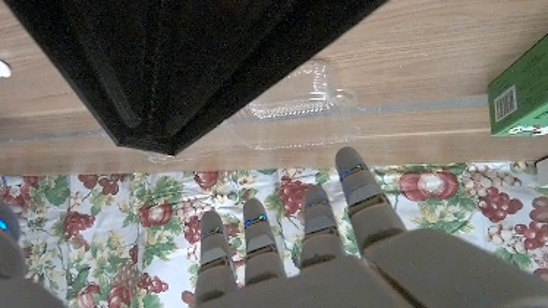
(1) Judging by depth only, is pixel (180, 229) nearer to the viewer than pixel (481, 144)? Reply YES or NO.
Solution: NO
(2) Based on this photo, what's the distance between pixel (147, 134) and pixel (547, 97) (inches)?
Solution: 13.0 in
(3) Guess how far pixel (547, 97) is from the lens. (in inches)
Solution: 12.9 in
